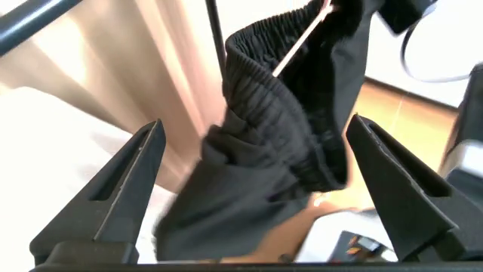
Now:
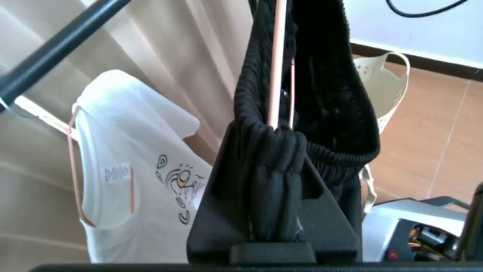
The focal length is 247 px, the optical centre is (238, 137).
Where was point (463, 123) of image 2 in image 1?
[396, 137]
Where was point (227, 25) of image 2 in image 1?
[184, 29]
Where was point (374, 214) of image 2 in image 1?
[320, 224]
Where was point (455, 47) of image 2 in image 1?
[394, 68]
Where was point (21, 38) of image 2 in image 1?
out of view
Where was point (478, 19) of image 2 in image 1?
[412, 46]
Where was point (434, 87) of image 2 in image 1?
[375, 102]
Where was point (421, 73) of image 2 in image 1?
[366, 88]
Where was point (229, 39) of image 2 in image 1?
[185, 44]
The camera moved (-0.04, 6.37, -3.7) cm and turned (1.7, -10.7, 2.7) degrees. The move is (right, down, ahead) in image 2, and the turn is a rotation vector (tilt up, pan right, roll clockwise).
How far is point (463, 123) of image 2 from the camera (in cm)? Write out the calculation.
In image 1: (396, 137)
Lens distortion: small
Without the rotation = (396, 137) rotated by (-1.7, 10.7, -2.7) degrees = (471, 135)
Parallax in y = 135 - 123 = 12 px
Pixels from centre = 135 - 137 = -2 px
Depth = (focal length * move down - pixels from centre * move ahead) / parallax = (247 * 6.37 - (-2) * (-3.7)) / 12 = (1573.39 - 7.4) / 12 = 1565.99 / 12 = 130.5 cm
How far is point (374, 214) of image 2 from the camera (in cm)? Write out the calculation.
In image 1: (320, 224)
Lens distortion: small
Without the rotation = (320, 224) rotated by (-1.7, 10.7, -2.7) degrees = (381, 235)
Parallax in y = 235 - 214 = 21 px
Pixels from centre = 235 - 137 = 98 px
Depth = (focal length * move down - pixels from centre * move ahead) / parallax = (247 * 6.37 - 98 * (-3.7)) / 21 = (1573.39 - (-362.6)) / 21 = 1935.99 / 21 = 92.2 cm
